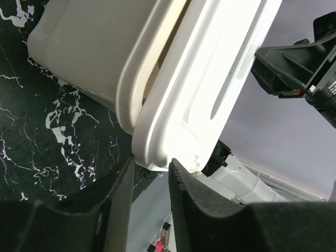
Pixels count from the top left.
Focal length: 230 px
Query: How much distance separates the camera from the spot at pixel 236,136?
Result: 33.1 in
Query: How far off is the white box at 81,47 from whoever took this picture?
Result: 6.1 in
Query: What's the z-distance of the spot at pixel 14,38 from the camera?
Result: 7.4 in
